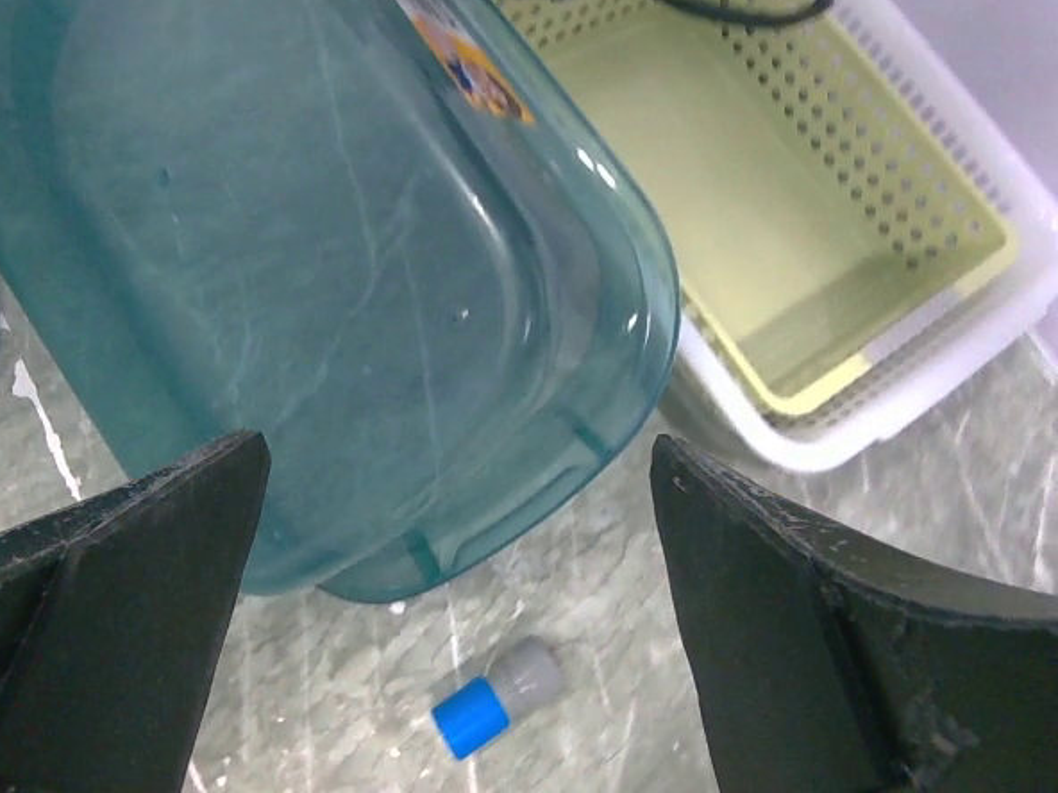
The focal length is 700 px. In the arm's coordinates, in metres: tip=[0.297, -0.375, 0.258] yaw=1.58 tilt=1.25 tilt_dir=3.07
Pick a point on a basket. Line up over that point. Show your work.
Basket: at (830, 229)
Where the gripper would land: (402, 552)
Error right in the picture ~ 0.289 m
Error up in the picture ~ 0.229 m
Picture right, in the arm's axes = (cos(yaw), sin(yaw)) = (cos(1.58), sin(1.58)) = (-0.009, 1.000)
Picture up, in the arm's axes = (-sin(yaw), cos(yaw)) = (-1.000, -0.009)
Move = error right * picture right + error up * picture up = 0.289 * (-0.009, 1.000) + 0.229 * (-1.000, -0.009) = (-0.232, 0.287) m
Target = tip + move = (0.297, -0.375) + (-0.232, 0.287) = (0.065, -0.088) m
Distance to move = sqrt((-0.232)**2 + 0.287**2) = 0.369 m
Lined up to begin with (within 0.02 m)? 0.369 >= 0.02, so no
